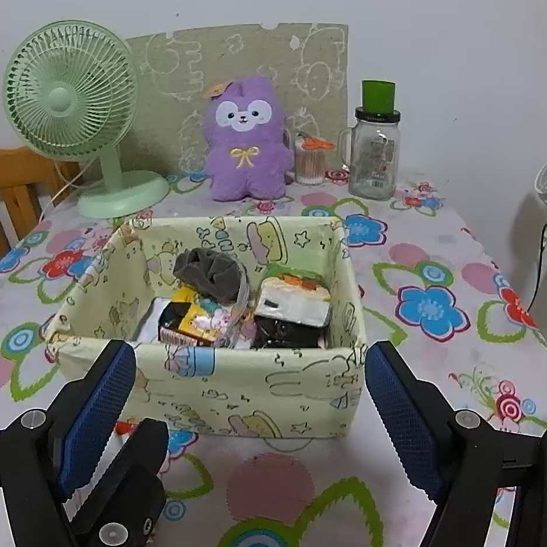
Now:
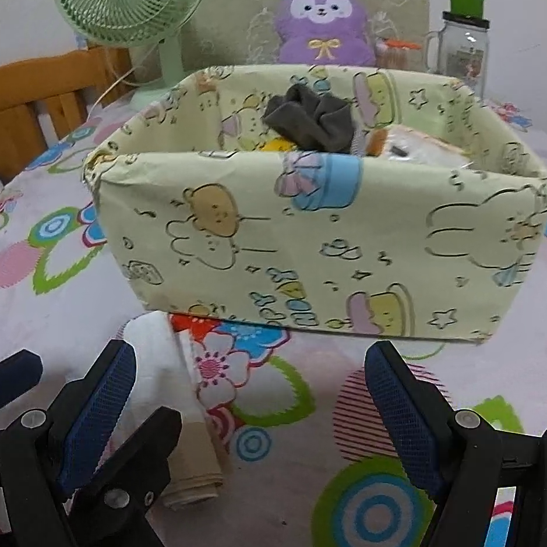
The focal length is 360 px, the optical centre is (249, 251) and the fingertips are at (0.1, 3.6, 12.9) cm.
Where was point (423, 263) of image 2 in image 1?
[272, 399]
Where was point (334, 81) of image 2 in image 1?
[231, 231]
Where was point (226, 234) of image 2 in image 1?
[141, 386]
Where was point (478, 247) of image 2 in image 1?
[310, 390]
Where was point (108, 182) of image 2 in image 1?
[63, 354]
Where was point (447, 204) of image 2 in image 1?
[277, 372]
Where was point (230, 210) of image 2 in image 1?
[141, 376]
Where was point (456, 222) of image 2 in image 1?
[287, 380]
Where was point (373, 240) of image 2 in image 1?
[233, 390]
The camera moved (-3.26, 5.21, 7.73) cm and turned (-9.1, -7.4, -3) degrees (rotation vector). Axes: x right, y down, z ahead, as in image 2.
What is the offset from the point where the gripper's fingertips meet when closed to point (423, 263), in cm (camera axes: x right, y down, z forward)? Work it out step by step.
Same point in image 1: (272, 399)
Lens distortion: too large to triangulate
Estimated depth ≈ 13.0 cm
Right of the camera ≈ 6.9 cm
Down from the camera ≈ 0.4 cm
From the fingertips = (right, down, depth) - fingertips = (6.9, 0.4, 13.0) - (0.1, 3.6, 12.9) = (6.8, -3.2, 0.1) cm
Between the fingers? no
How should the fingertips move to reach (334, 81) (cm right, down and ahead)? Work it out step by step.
Same point in image 1: (231, 231)
Lens distortion: too large to triangulate
Estimated depth ≈ 22.4 cm
Right of the camera ≈ 5.9 cm
Down from the camera ≈ -11.7 cm
From the fingertips = (right, down, depth) - fingertips = (5.9, -11.7, 22.4) - (0.1, 3.6, 12.9) = (5.8, -15.3, 9.5) cm
Between the fingers? no
